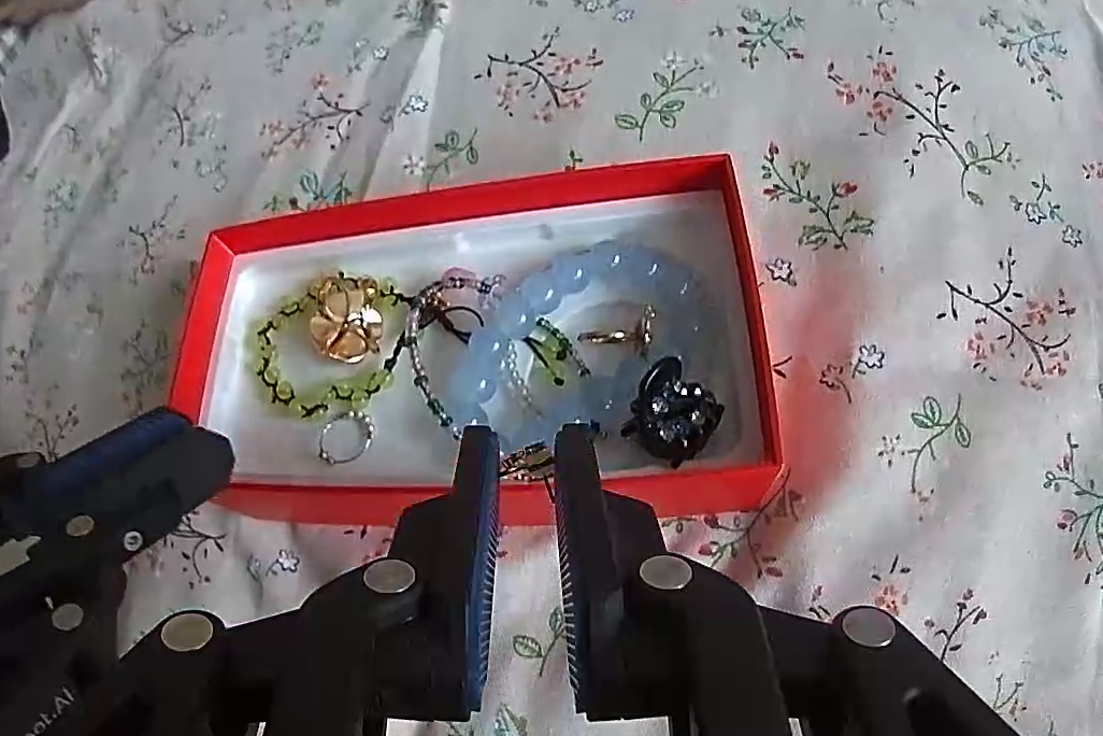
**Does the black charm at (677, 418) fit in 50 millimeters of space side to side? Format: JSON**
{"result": true}

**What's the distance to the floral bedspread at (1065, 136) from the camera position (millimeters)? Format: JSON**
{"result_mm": 206}

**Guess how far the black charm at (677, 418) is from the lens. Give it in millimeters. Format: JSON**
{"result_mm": 160}

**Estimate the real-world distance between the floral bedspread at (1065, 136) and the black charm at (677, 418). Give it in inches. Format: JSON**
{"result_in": 8}

